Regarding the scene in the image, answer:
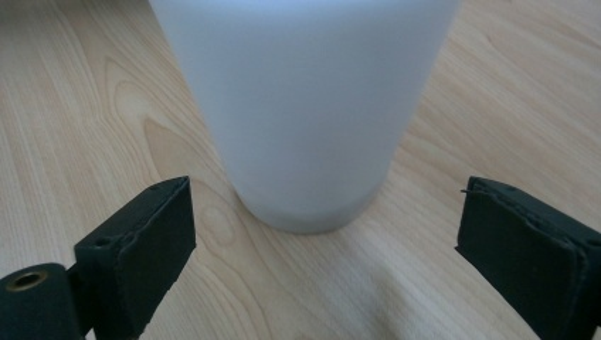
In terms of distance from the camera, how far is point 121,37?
0.771 ft

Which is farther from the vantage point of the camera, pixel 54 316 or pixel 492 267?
pixel 492 267

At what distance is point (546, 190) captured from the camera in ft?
0.531

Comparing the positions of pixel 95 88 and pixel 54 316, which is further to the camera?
pixel 95 88

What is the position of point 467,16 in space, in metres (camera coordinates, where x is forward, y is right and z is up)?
(0.235, 0.129, 0.118)

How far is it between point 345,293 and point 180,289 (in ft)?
0.249

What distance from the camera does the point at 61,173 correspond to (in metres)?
0.176

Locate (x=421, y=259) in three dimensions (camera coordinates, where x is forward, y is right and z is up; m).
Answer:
(0.146, 0.058, -0.043)

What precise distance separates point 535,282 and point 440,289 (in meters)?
0.078

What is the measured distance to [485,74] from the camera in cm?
20.5

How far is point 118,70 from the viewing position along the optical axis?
21.7 centimetres

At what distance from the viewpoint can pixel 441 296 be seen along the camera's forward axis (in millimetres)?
138

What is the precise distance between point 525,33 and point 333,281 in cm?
22.8

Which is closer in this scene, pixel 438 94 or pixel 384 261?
pixel 384 261

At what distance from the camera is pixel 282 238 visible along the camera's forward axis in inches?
6.04

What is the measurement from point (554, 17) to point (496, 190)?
23.9 centimetres

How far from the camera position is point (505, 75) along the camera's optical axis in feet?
0.667

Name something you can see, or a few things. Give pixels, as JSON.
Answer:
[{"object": "cylinder", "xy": [305, 106]}]
